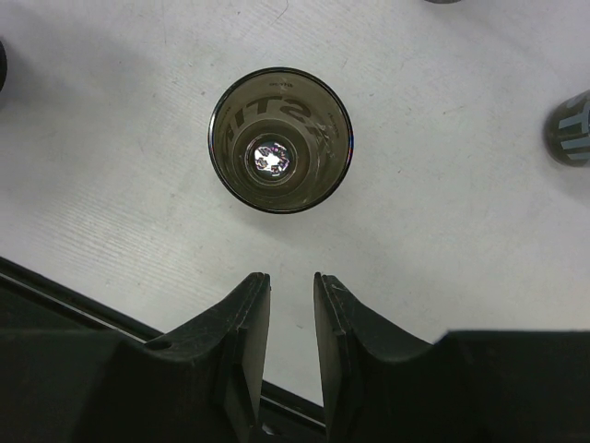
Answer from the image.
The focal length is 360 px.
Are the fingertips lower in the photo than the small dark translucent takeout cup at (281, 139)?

Yes.

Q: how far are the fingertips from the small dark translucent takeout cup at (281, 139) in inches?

7.1in from the fingertips.

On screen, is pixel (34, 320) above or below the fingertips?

Pixel (34, 320) appears below the fingertips in the camera image.

